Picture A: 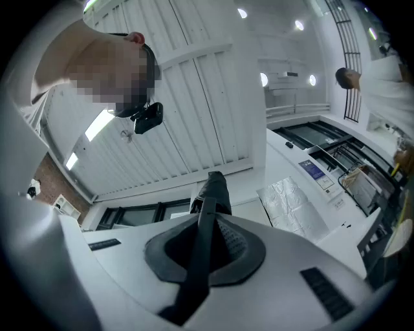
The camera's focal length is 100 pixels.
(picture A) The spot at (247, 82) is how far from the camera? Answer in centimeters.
91.7
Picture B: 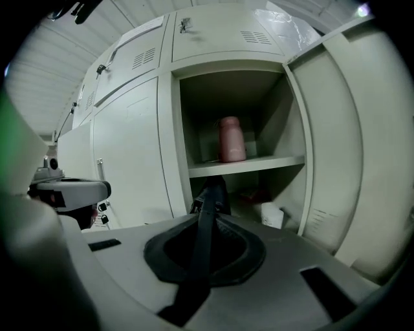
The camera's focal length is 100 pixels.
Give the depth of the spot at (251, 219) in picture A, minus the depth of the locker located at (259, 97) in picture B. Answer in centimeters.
38.1
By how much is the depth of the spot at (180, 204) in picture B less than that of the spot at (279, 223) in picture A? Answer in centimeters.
44.5
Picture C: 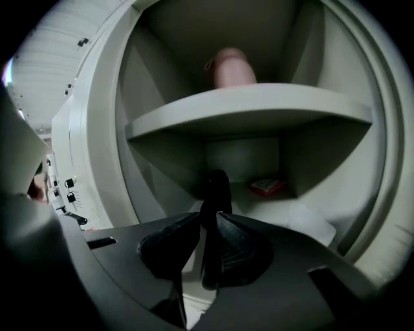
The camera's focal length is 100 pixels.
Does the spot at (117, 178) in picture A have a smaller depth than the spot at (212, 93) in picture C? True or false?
False
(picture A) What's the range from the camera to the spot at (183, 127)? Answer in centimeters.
145.5
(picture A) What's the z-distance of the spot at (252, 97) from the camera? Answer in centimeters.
101.7
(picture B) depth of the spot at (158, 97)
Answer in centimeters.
15.4
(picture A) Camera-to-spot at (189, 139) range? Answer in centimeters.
157.6
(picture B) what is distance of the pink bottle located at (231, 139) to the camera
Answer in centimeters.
26.8
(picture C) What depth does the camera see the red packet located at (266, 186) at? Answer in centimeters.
31.8
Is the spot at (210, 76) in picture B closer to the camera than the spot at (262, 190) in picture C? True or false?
True
